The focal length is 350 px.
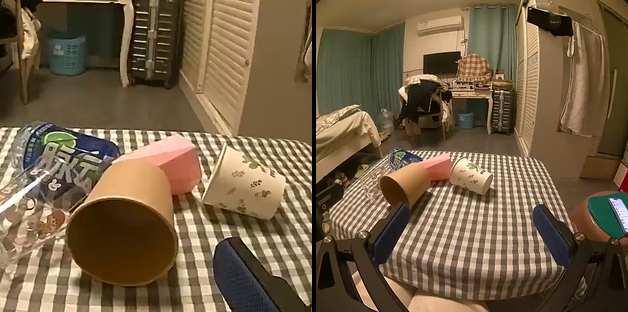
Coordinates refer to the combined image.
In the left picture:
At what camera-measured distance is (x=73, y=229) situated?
26.1cm

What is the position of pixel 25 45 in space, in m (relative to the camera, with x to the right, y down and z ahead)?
(-0.679, -0.594, 1.674)

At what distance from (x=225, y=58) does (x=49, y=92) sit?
114.3 centimetres

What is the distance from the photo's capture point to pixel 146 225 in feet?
1.058

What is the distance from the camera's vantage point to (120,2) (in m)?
2.056

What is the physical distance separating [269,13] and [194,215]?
3.293 feet

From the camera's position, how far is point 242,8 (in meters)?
1.374

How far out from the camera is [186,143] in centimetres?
37.8

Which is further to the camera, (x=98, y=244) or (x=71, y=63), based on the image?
(x=71, y=63)

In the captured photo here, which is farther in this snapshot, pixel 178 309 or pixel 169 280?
pixel 169 280

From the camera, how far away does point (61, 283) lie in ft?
0.864

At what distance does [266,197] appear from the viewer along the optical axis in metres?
0.348

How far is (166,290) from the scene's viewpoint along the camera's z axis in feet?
0.897

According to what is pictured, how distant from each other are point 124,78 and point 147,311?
7.091 ft

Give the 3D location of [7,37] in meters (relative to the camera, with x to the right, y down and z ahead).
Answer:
(-0.771, -0.635, 1.636)

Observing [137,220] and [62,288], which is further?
[137,220]
